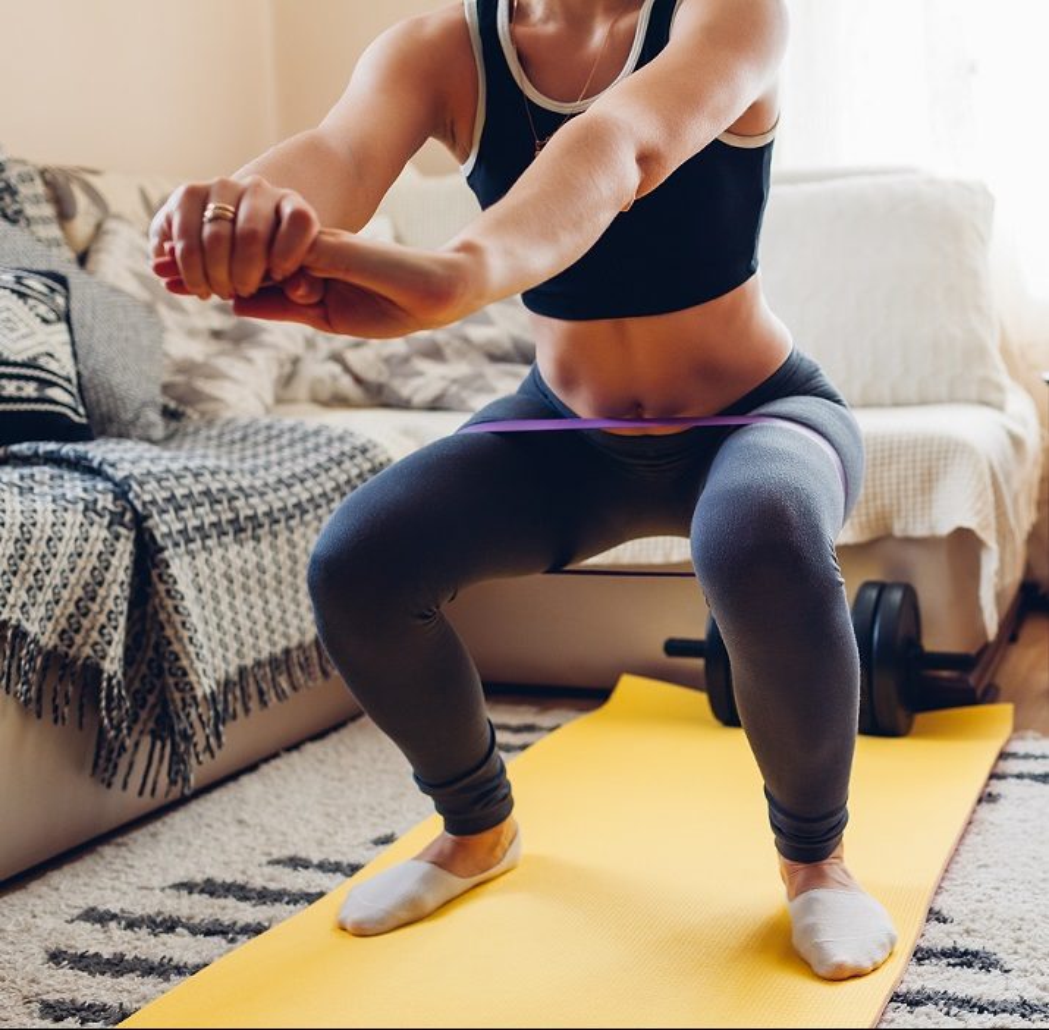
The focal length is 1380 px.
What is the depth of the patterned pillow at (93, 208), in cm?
264.5
